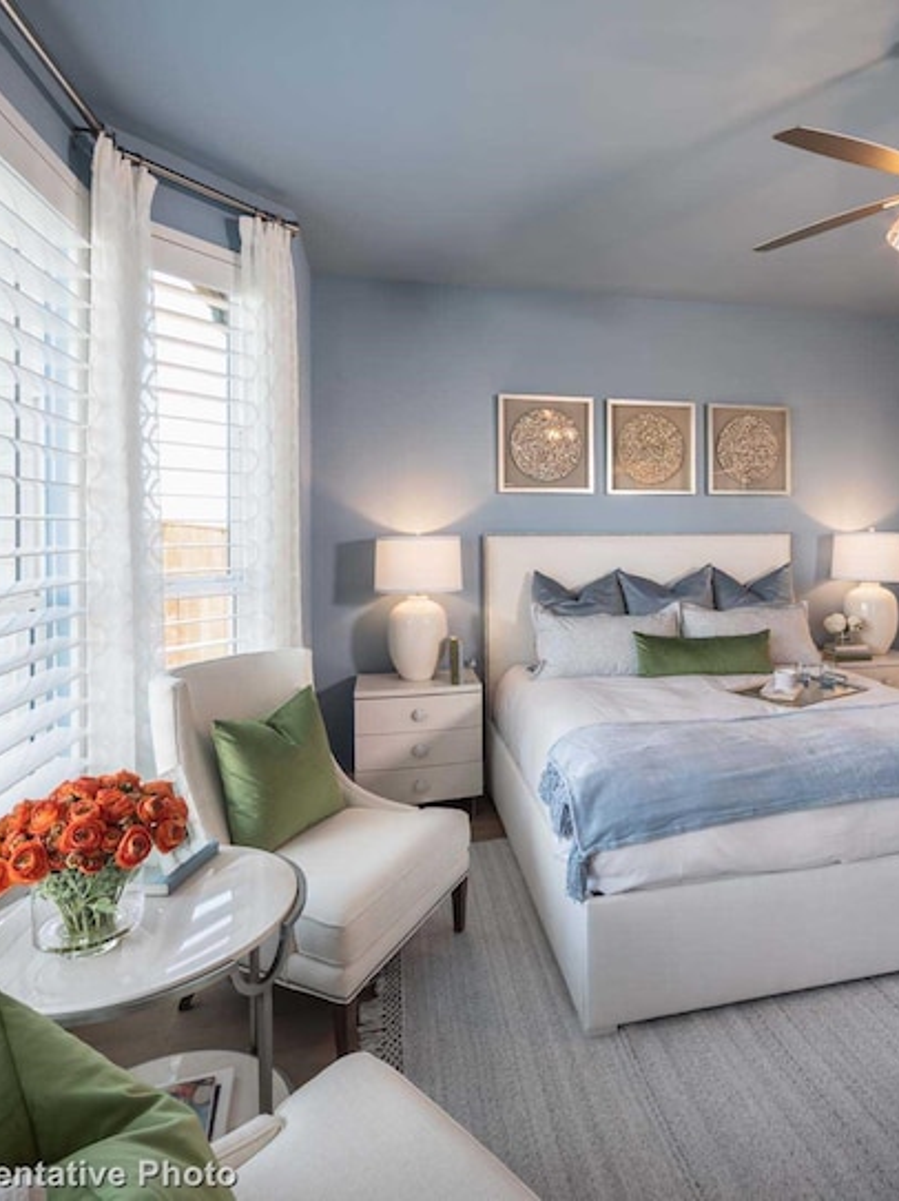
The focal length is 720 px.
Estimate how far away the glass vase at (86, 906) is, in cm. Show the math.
Endpoints: (30, 910), (143, 910)
Physical span ≈ 20.9 cm
Span in the image = 143 − 30 = 113 px
Distance from the camera = focal length × physical span / span in the image = 720 × 20.9 / 113 = 133.2 cm
